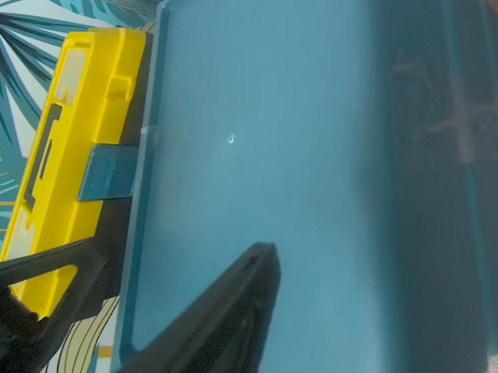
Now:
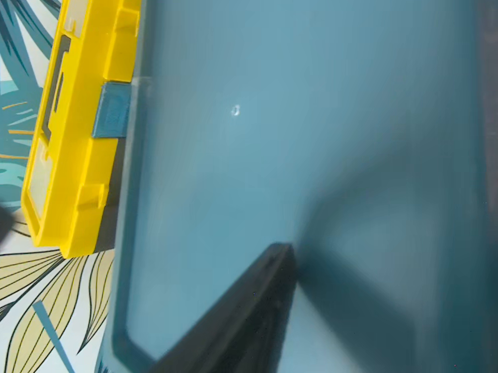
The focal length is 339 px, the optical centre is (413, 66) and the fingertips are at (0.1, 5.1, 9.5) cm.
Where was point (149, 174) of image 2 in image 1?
[153, 204]
